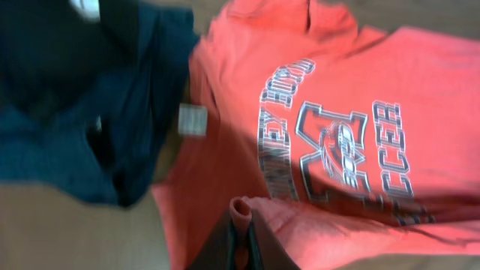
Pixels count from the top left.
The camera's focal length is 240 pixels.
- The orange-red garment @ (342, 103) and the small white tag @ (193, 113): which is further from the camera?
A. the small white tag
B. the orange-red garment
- B.
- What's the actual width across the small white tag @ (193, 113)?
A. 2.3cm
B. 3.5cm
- B.
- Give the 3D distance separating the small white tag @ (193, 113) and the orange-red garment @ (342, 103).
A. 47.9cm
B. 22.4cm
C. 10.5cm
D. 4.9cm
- B.
